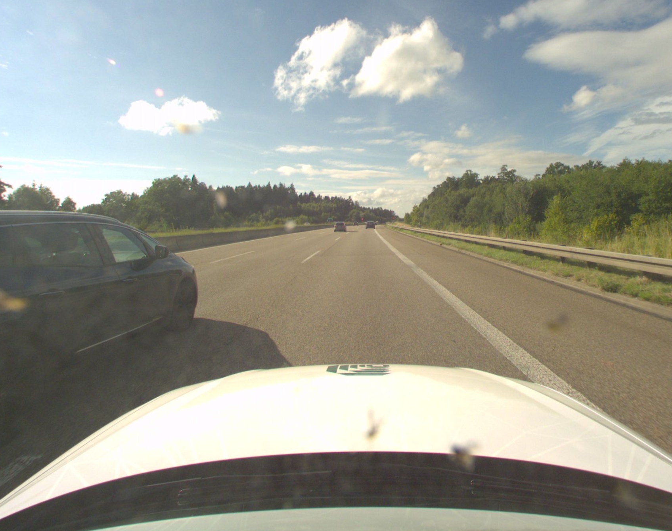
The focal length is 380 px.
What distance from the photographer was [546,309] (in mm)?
6437

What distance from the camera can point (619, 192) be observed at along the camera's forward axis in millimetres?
44368

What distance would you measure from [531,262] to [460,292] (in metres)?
5.34

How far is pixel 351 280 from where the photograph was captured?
9974 millimetres

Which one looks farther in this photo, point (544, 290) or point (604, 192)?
point (604, 192)

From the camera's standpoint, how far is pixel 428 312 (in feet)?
21.1

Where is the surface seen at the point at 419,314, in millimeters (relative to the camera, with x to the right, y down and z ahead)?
(1358, 763, 6296)

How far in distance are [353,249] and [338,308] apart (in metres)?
14.5

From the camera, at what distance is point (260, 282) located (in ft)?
32.8

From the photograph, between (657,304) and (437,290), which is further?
(437,290)

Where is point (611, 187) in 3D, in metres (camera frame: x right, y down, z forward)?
(34.88, -9.68, 46.19)

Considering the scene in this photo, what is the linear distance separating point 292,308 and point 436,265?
24.0 ft

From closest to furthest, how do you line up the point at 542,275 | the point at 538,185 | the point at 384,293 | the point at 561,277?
the point at 384,293, the point at 561,277, the point at 542,275, the point at 538,185

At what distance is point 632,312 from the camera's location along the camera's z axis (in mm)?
6234

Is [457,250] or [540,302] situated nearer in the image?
[540,302]

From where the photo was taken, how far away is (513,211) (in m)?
61.4

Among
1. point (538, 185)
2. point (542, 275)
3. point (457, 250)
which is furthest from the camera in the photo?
point (538, 185)

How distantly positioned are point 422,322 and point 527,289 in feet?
12.8

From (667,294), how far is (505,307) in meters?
2.99

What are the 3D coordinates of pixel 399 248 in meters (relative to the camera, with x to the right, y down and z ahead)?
(3.60, -1.00, 21.60)

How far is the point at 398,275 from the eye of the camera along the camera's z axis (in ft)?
35.3

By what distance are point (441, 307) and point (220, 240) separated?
82.0 feet

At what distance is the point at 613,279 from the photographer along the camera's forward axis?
27.2 ft
